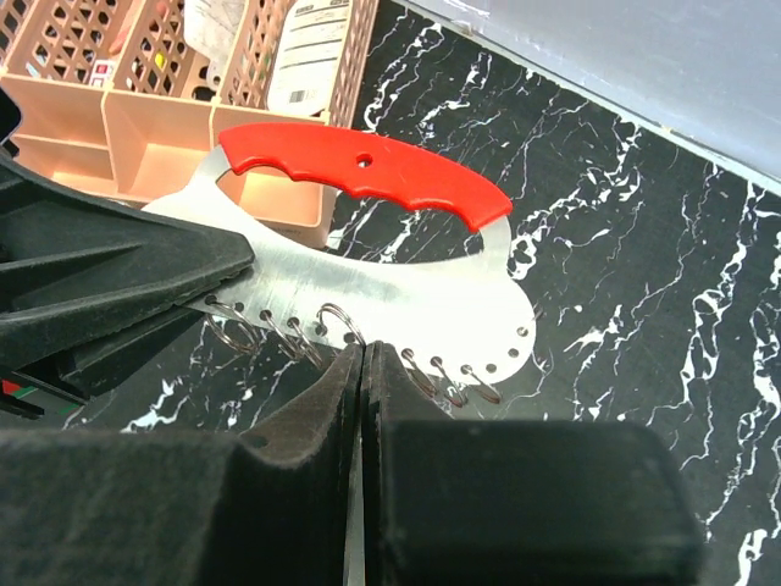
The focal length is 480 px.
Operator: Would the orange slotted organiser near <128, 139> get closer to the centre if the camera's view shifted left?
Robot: yes
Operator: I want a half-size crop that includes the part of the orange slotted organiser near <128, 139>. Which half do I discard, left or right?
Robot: right
